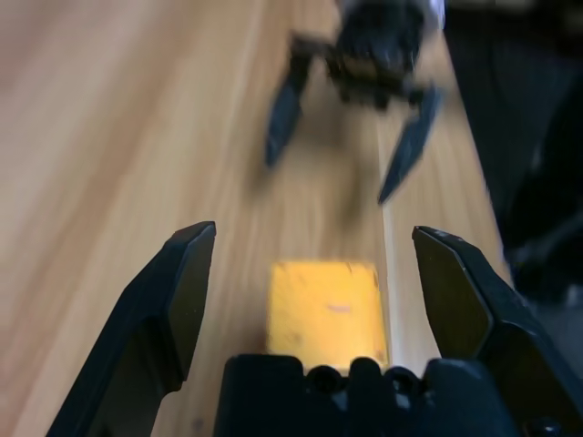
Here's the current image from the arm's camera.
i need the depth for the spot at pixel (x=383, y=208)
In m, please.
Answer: 0.293 m
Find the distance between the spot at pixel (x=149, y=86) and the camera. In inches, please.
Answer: 14.2 in
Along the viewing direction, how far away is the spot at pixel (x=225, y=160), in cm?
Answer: 31.1 cm
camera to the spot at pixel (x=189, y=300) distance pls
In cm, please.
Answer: 9.2 cm
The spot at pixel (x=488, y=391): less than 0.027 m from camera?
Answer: No
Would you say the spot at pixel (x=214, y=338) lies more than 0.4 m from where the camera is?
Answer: No
